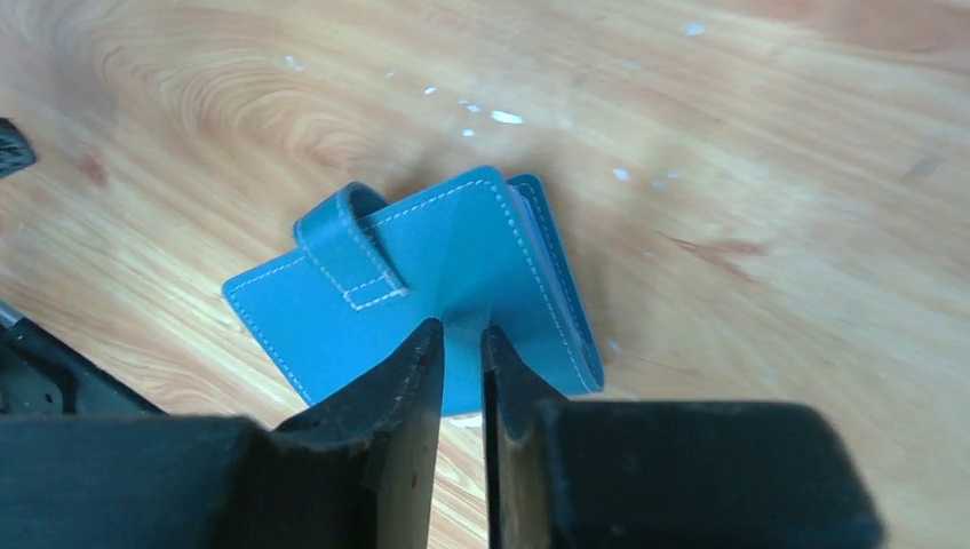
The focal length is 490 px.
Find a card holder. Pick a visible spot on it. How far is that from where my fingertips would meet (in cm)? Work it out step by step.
Where the fingertips would meet: pixel (460, 331), depth ≈ 14.9 cm
Card holder: pixel (450, 254), depth ≈ 14.2 cm
Forward = object depth - fingertip depth = 14.2 - 14.9 = -0.7 cm
Right of the fingertips ≈ -0.3 cm
Down from the fingertips ≈ -2.3 cm
Straight-line distance = sqrt(forward^2 + right^2 + down^2) = sqrt((-0.7)^2 + (-0.3)^2 + (-2.3)^2) = 2.4 cm
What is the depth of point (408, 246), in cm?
14.4
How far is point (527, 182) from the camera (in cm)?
14.8
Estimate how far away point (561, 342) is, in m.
0.146
